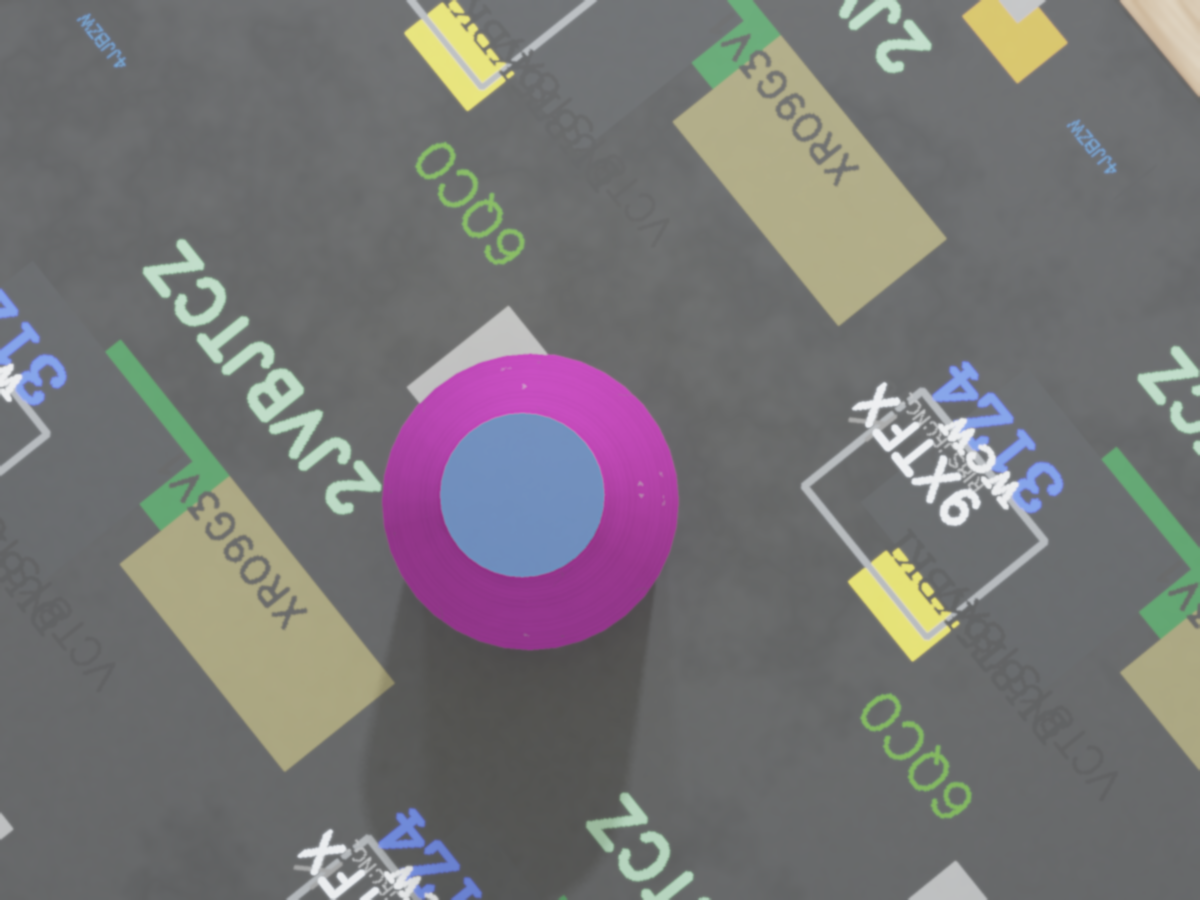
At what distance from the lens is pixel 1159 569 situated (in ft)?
1.918

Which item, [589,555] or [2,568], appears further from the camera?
[2,568]

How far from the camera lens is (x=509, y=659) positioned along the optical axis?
584mm

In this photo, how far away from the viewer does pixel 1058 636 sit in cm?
58.4

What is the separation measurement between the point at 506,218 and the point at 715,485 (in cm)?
8.5

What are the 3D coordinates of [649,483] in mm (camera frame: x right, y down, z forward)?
(10, 7, 466)

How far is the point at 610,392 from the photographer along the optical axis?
0.472 m

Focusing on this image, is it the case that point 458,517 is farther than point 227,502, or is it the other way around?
point 227,502

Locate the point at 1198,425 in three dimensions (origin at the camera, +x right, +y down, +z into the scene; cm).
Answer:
(15.0, -0.6, 58.6)

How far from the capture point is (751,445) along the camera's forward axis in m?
0.586

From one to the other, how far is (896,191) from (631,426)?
15.1cm

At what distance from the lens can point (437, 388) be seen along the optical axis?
1.564ft

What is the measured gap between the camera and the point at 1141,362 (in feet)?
1.926

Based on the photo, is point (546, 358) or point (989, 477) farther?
point (989, 477)

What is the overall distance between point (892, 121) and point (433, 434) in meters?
0.183

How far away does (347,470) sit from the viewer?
1.922 ft

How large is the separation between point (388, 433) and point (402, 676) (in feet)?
0.199

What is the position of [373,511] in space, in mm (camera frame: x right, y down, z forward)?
(-57, 15, 585)

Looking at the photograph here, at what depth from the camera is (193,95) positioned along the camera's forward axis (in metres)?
0.590

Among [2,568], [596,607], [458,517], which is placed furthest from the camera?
[2,568]

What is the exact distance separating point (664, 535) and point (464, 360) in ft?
0.427

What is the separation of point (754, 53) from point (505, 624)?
0.630ft

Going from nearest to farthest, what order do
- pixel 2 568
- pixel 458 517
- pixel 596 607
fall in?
pixel 458 517 < pixel 596 607 < pixel 2 568
